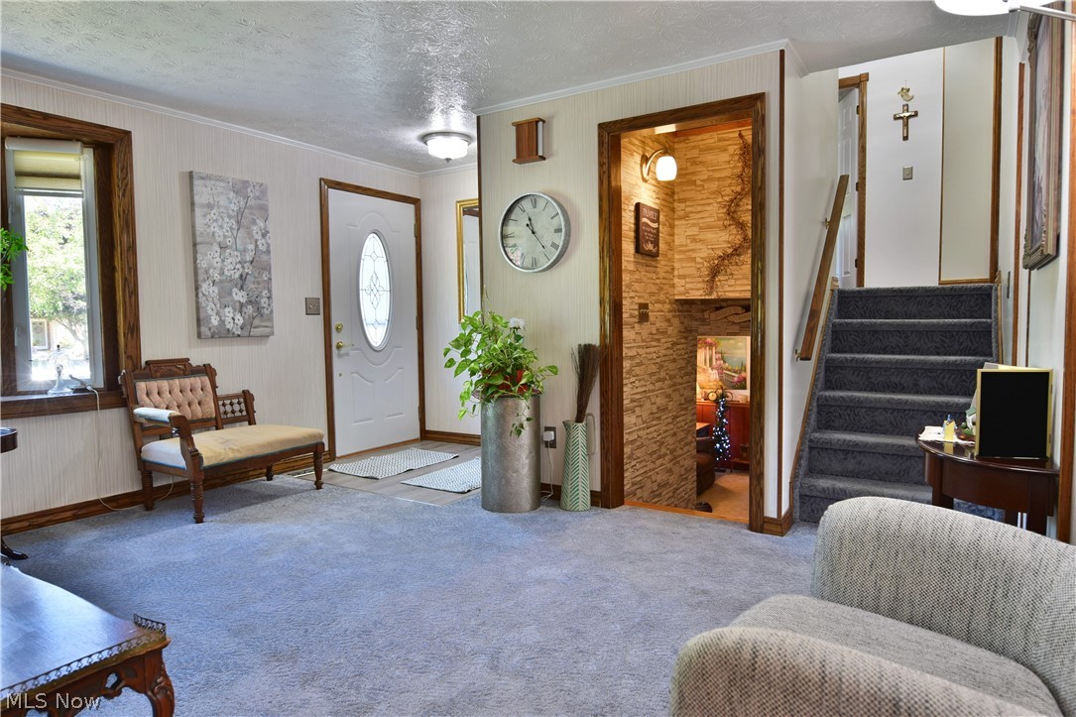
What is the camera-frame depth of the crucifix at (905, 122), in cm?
583.5
